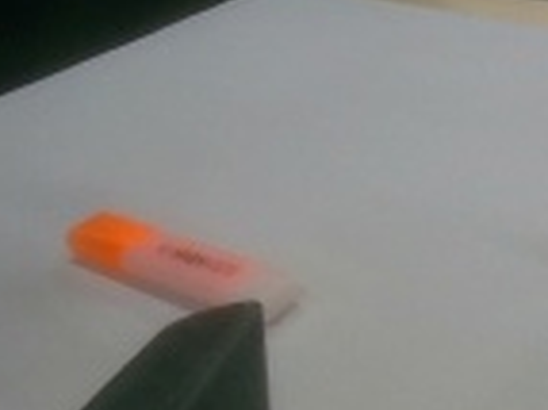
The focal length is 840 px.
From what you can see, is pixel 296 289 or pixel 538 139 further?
pixel 538 139

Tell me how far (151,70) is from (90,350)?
0.288 m

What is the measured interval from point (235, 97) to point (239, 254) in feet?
0.571

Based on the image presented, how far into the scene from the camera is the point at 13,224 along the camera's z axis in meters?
0.438

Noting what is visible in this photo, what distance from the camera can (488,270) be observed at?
321 mm

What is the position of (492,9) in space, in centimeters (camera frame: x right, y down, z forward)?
(16.7, -15.0, 63.6)

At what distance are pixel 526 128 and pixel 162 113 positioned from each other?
217 mm

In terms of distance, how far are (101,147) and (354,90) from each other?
14.4 centimetres

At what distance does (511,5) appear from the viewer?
63.5 centimetres

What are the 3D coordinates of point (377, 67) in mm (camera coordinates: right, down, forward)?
(65, -85, 524)

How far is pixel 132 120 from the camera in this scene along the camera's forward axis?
52.2 cm

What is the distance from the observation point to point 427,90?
1.577 feet

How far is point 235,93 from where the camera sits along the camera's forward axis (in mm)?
528

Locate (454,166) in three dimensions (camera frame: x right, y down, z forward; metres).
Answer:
(0.087, -0.019, 0.399)

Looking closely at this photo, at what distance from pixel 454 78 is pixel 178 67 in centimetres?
18.9

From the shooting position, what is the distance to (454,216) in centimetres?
36.1

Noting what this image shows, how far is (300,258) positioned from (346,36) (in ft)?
0.864

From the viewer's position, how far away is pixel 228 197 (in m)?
0.418

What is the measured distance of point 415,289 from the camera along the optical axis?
0.322m
